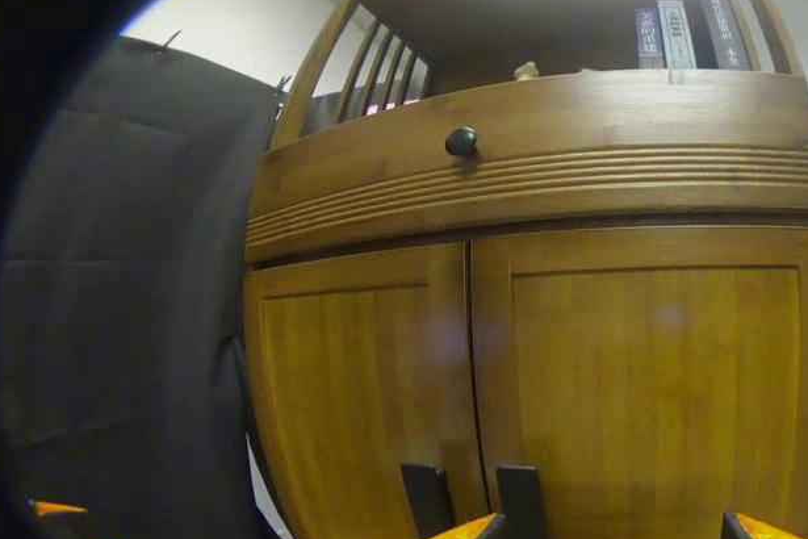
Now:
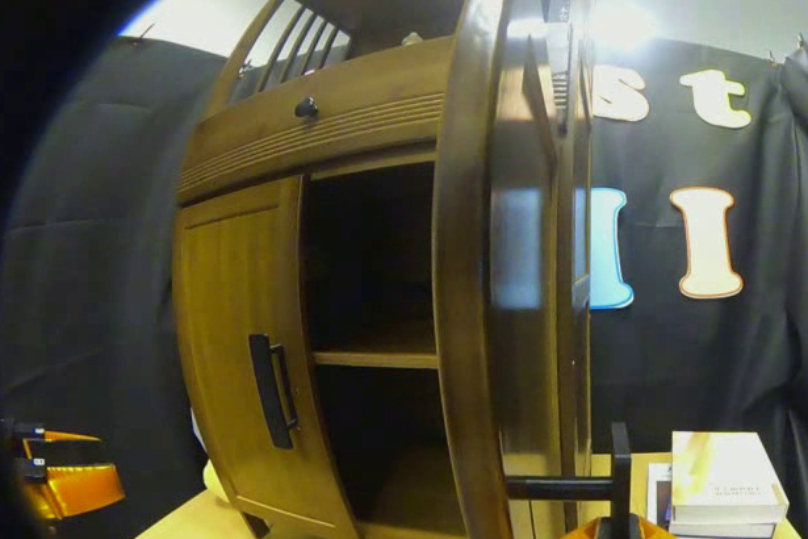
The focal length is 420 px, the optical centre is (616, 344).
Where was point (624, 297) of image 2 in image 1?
hidden
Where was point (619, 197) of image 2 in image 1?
hidden
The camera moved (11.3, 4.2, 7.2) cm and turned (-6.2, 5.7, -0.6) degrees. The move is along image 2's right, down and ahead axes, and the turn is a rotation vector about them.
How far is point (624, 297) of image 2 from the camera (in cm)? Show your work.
Same point in image 1: hidden, so can't triangulate
Depth by eye ≈ 93.9 cm
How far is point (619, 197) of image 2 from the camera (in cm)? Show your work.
Same point in image 1: hidden, so can't triangulate
Depth by eye ≈ 93.1 cm
